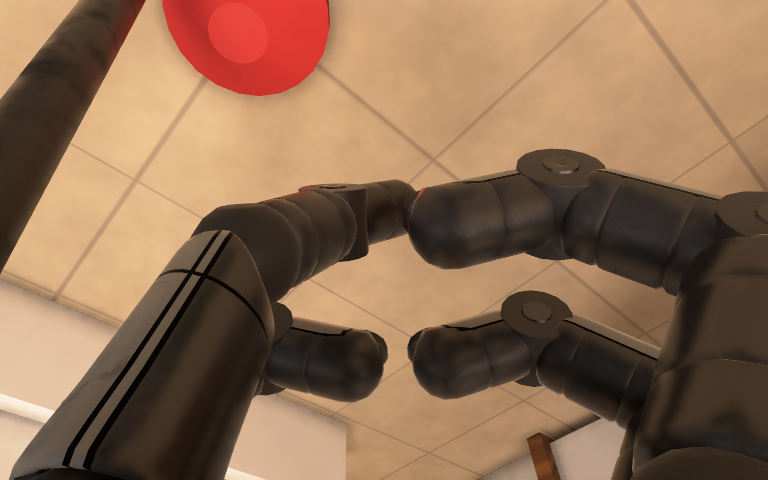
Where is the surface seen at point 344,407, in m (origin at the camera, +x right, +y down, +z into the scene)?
(-0.088, 0.372, 1.094)

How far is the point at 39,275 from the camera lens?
0.81 m

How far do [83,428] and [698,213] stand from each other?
0.09 m

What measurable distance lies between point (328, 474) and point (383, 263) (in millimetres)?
500

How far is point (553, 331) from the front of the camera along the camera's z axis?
0.11m

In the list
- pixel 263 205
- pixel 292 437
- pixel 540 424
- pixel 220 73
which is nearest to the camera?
pixel 263 205

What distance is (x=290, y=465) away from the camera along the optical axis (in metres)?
0.97

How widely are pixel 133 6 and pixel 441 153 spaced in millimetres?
423

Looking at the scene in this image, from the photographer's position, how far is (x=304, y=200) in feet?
0.32

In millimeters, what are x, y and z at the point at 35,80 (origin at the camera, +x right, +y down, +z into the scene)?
(-181, -83, 256)

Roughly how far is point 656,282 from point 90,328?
3.178ft

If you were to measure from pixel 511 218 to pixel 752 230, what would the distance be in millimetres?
34

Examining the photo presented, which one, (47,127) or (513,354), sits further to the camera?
(47,127)

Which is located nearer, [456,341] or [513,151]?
[456,341]

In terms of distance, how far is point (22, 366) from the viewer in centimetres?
75.1

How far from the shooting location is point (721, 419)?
4.6cm

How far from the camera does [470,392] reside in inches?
4.23

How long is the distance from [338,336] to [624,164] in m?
0.72

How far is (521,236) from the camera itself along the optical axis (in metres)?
0.09

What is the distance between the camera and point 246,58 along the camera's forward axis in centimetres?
51.8

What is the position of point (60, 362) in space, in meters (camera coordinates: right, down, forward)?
(-0.521, 0.197, 0.792)

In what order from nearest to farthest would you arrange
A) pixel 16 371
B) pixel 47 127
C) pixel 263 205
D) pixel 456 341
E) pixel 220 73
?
pixel 263 205 → pixel 456 341 → pixel 47 127 → pixel 220 73 → pixel 16 371
